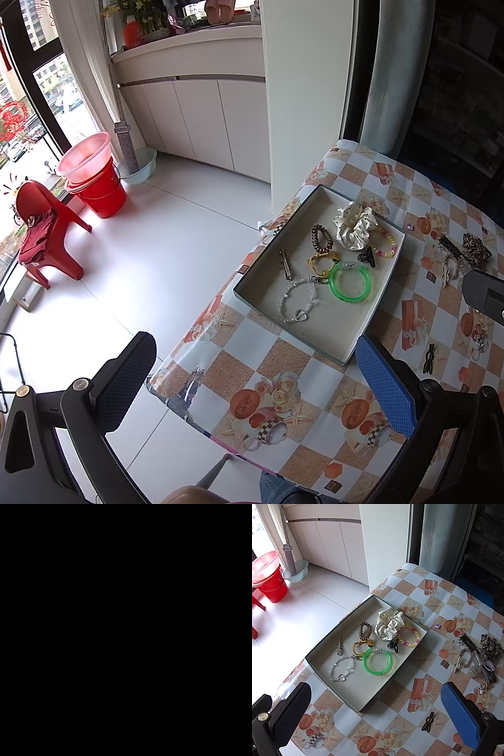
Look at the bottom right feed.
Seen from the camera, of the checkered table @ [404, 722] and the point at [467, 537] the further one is the point at [467, 537].
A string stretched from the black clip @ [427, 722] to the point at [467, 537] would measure 87.6 centimetres.
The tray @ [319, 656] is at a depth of 42.8 centimetres.
